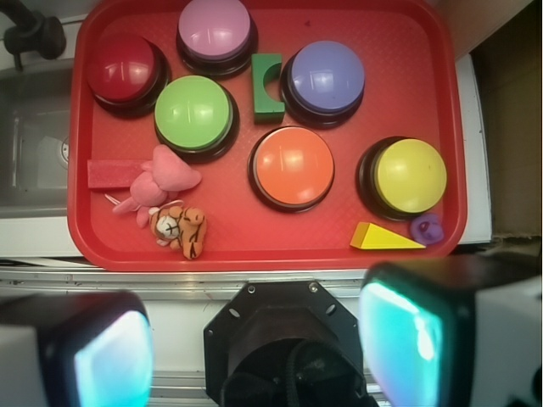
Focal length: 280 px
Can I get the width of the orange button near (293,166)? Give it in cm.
7.8 centimeters
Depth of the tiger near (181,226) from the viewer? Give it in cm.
25.6 centimeters
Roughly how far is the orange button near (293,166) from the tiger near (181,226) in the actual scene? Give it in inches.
4.6 inches
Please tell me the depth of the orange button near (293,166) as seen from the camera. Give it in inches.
10.0 inches
